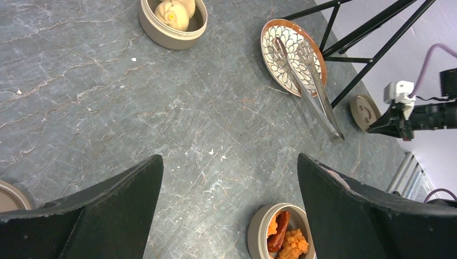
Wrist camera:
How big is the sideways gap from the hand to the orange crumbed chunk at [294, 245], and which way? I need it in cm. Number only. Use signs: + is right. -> 10.9
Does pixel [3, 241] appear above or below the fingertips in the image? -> below
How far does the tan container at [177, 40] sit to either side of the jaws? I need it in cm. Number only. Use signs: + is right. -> -9.0
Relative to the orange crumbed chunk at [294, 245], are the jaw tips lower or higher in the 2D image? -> higher
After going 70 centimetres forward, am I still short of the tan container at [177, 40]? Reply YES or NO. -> NO
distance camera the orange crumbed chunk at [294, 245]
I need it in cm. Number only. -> 39.7
